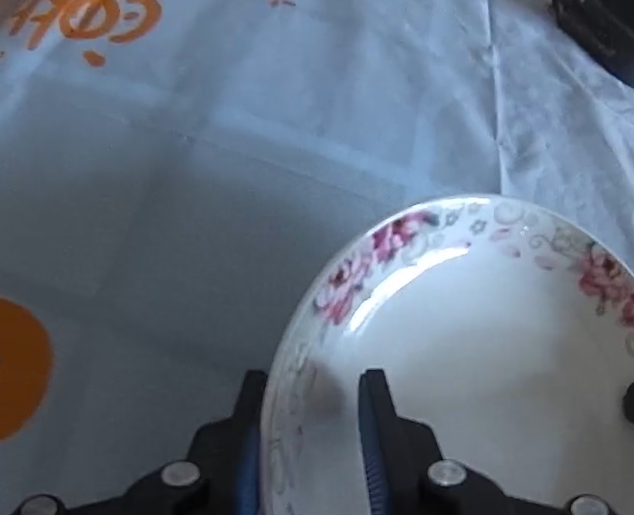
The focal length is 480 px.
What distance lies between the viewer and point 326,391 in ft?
0.429

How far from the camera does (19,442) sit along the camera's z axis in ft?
0.418

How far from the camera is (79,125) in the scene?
18.6cm

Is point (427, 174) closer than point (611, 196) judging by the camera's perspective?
Yes

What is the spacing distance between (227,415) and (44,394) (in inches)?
2.55

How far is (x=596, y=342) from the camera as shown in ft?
0.555

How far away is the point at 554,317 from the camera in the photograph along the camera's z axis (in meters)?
0.171

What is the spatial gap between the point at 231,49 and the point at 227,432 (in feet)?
0.654

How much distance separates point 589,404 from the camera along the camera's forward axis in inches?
6.41

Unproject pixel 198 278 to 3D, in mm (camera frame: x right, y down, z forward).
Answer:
(-43, 8, 170)

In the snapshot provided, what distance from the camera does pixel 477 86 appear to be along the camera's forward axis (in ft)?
0.867

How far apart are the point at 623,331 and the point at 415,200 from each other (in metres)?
0.110

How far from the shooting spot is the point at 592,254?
16.5 cm

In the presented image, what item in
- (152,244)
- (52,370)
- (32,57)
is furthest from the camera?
(32,57)

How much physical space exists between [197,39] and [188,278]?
0.136 metres

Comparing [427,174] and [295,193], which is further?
[427,174]

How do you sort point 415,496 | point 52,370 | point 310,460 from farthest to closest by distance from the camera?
point 52,370 → point 310,460 → point 415,496

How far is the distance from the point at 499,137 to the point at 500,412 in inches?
6.23

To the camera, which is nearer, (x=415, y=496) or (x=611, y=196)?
(x=415, y=496)

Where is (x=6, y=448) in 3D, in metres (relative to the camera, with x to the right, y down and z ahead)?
(-0.105, 0.064, 0.125)

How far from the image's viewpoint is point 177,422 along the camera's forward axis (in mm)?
146

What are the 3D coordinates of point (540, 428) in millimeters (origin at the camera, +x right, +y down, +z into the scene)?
(86, 65, 158)

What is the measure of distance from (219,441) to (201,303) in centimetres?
8.2
